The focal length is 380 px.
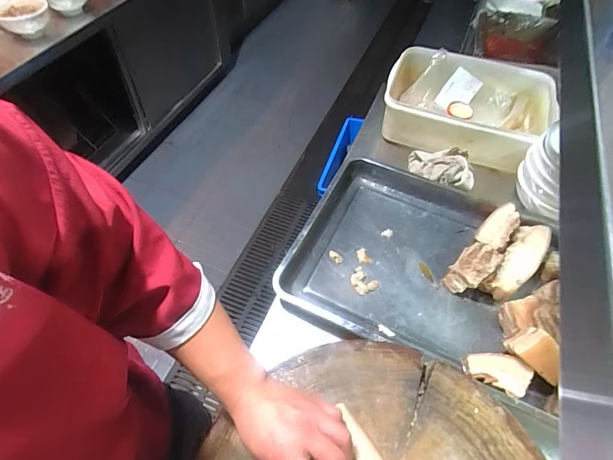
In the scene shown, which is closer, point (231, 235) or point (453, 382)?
point (453, 382)

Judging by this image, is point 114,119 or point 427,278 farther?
point 114,119

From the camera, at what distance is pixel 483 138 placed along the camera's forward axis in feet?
2.877

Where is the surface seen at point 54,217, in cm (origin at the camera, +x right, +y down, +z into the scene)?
(-18.7, -1.0, 28.4)

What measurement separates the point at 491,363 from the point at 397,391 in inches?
7.01

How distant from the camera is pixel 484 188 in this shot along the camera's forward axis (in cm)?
94.7

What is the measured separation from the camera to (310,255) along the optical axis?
0.765m

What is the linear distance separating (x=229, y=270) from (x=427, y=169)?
107.6 centimetres

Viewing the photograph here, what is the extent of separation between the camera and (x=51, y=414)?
26.5 centimetres

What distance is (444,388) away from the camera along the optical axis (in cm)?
53.3

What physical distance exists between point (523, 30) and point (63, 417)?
4.671ft

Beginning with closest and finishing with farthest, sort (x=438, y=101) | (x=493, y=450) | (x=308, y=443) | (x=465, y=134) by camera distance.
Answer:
(x=308, y=443) < (x=493, y=450) < (x=465, y=134) < (x=438, y=101)

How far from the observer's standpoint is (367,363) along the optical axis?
0.551 meters

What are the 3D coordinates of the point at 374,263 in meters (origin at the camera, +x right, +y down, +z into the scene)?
(0.135, 0.067, 0.762)

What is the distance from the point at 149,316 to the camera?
39.9cm

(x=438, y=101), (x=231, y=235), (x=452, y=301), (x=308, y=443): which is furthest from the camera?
(x=231, y=235)

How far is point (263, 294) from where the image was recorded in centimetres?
160.4

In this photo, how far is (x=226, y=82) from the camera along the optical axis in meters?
2.559

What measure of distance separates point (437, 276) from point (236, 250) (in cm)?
118.6

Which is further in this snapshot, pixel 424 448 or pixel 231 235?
pixel 231 235

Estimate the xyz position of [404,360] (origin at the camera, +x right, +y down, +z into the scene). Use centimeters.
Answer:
(14.1, 18.8, 55.3)

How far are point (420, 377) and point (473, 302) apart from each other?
9.62 inches

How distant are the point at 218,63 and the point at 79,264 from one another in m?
2.414
